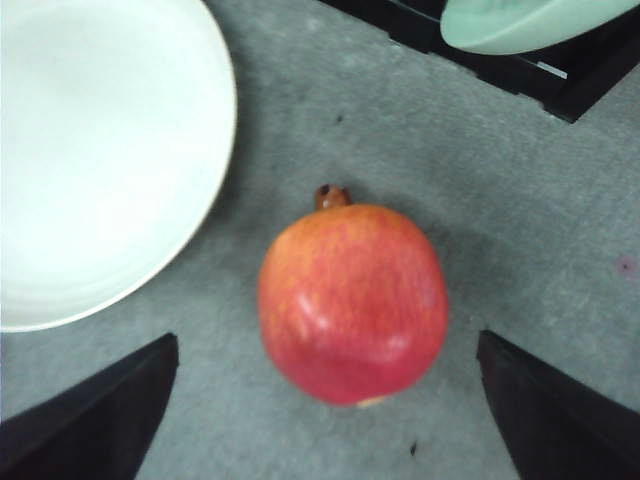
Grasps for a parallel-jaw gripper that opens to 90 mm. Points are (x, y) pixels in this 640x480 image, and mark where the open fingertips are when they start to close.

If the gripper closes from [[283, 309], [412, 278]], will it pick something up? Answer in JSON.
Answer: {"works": false, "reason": "too_narrow"}

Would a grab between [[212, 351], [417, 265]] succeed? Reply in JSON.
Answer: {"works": false, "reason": "finger_hits_object"}

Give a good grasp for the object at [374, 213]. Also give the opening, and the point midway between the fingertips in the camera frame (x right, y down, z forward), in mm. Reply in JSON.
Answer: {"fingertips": [[238, 305], [465, 298]], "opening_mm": 90, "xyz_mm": [9, 25, 180]}

